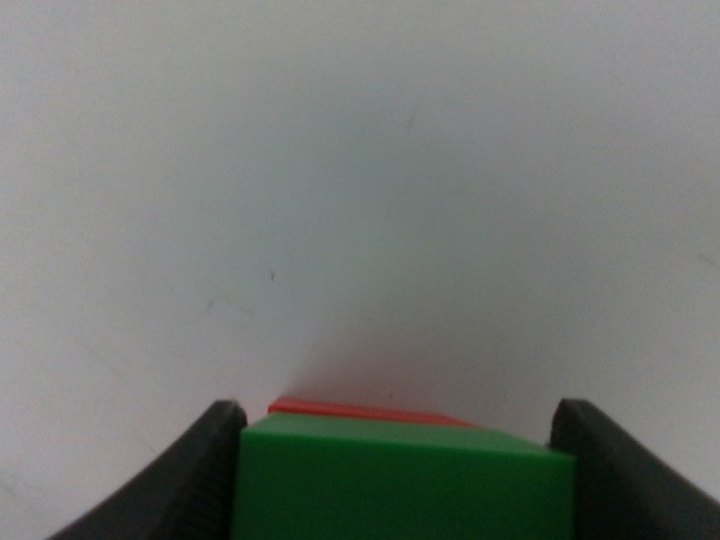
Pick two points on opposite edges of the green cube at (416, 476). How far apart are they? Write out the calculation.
Real span ≈ 5.1 cm
Edges: (237, 476), (572, 476)
Span in pixels = 572 − 237 = 335 px
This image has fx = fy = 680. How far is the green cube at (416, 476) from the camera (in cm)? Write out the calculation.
Distance from the camera = focal length × real span / span in pixels = 680 × 5.1 / 335 = 10.4 cm
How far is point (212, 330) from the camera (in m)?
0.20
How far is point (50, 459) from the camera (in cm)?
18.6
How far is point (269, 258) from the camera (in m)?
0.20
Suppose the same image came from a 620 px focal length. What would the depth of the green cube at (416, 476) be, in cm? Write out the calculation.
Distance from the camera = focal length × real span / span in pixels = 620 × 5.1 / 335 = 9.4 cm
